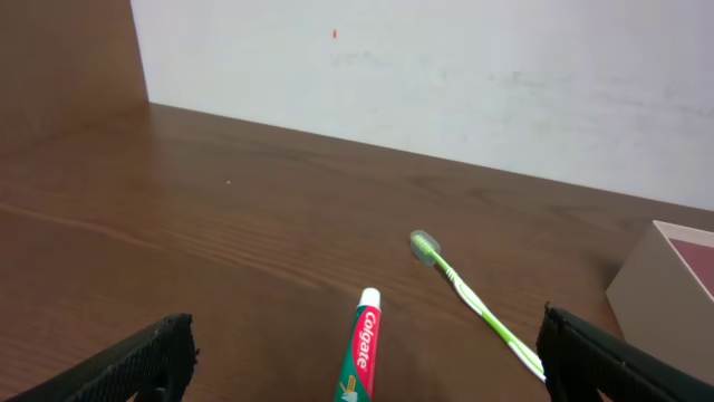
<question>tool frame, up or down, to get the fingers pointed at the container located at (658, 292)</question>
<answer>down</answer>
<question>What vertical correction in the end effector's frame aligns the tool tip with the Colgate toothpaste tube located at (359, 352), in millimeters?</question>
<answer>136 millimeters down</answer>
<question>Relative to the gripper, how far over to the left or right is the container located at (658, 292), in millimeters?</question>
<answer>239 millimeters to the right</answer>
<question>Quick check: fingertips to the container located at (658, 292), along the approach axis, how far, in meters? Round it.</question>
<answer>0.16 meters</answer>
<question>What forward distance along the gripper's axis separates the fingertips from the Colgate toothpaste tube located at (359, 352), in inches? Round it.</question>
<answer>4 inches</answer>
